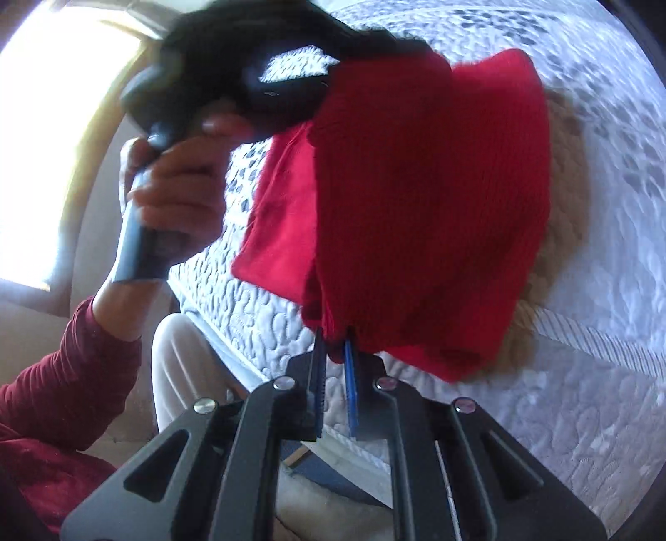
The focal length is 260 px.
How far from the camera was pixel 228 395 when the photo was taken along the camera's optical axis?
0.349m

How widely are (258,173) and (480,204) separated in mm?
309

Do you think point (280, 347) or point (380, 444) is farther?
point (280, 347)

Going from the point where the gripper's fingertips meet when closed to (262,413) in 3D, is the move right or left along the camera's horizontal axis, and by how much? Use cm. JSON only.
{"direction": "left", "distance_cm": 2.2}

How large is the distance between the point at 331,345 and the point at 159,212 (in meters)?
0.114

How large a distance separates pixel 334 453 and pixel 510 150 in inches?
11.31

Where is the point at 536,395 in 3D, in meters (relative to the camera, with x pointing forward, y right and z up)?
(0.113, 0.133, -0.081)

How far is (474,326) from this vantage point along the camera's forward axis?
0.136 m

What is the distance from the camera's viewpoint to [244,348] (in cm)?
28.6

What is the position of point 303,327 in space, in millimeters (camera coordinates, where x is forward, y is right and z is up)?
(239, -30, -52)

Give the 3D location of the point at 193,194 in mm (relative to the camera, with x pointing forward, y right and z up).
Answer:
(118, -76, 43)

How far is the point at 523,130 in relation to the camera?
4.50 inches

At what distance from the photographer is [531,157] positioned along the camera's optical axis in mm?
113

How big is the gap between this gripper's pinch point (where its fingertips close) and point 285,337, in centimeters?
13.0

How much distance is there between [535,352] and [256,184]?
370mm

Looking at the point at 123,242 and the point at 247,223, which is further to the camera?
the point at 247,223

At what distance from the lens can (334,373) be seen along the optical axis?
0.212 meters

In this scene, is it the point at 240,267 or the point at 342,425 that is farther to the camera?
the point at 240,267

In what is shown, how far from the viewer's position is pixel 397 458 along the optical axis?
49mm

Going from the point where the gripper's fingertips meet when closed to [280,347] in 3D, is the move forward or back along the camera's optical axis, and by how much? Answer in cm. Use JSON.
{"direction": "forward", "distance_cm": 11.9}

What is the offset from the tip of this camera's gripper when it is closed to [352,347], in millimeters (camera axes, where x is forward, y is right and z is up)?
(-24, 7, 5)

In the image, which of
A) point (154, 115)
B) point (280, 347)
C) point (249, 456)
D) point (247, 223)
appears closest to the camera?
point (249, 456)

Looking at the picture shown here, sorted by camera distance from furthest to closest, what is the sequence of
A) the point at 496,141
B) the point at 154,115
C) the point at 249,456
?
the point at 496,141 → the point at 154,115 → the point at 249,456

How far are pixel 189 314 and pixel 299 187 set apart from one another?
31.5cm

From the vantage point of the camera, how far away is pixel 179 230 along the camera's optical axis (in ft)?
0.400

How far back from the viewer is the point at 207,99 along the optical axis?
0.338ft

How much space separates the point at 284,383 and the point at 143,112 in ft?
0.547
